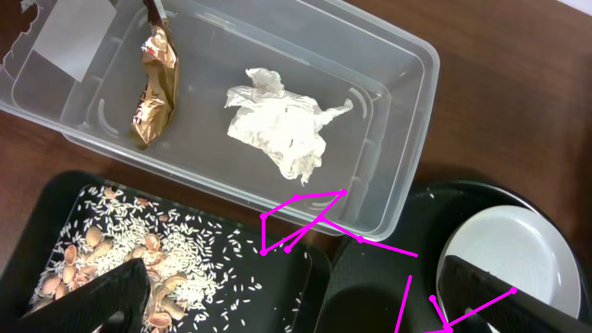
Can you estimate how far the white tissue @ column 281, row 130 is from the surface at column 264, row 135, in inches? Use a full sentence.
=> Going straight from the surface at column 264, row 135 to the white tissue @ column 281, row 130 covers 0.7 in.
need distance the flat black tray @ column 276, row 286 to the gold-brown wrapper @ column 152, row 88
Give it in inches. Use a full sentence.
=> The straight-line distance between the flat black tray @ column 276, row 286 and the gold-brown wrapper @ column 152, row 88 is 9.5 in.
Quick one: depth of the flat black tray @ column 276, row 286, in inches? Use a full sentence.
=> Relative to the camera, the flat black tray @ column 276, row 286 sits at a depth of 12.7 in.
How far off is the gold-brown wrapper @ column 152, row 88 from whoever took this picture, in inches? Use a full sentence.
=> Seen from the camera, the gold-brown wrapper @ column 152, row 88 lies at a depth of 11.5 in.
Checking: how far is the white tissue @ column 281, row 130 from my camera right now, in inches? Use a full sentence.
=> From the lens, the white tissue @ column 281, row 130 is about 11.7 in away.
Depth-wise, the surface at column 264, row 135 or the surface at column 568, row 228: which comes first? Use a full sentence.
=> In the depth comparison of the surface at column 264, row 135 and the surface at column 568, row 228, the closer one is the surface at column 264, row 135.
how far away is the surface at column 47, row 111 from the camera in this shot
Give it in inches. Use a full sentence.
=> The surface at column 47, row 111 sits 10.6 in from the camera.
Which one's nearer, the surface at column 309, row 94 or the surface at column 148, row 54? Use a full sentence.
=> The surface at column 309, row 94 and the surface at column 148, row 54 differ in depth, and the closer of them is the surface at column 148, row 54.
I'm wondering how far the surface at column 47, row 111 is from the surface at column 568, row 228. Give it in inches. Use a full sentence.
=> The 3D distance between the surface at column 568, row 228 and the surface at column 47, row 111 comes to 24.4 in.
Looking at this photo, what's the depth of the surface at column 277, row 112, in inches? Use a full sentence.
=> The surface at column 277, row 112 lies at roughly 11.7 in from the camera.
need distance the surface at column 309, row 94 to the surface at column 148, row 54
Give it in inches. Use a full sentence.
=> A straight line from the surface at column 309, row 94 to the surface at column 148, row 54 would be 6.9 in long.
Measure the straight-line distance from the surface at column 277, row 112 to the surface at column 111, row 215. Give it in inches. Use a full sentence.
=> A string stretched from the surface at column 277, row 112 to the surface at column 111, row 215 would measure 7.8 in.
